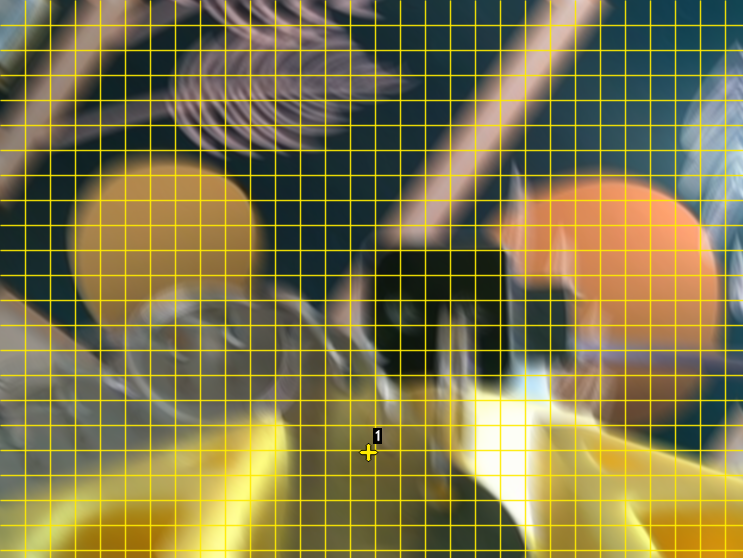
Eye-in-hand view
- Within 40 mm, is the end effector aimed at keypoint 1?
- Yes.
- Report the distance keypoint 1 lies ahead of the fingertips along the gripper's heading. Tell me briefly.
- 19 mm or so.
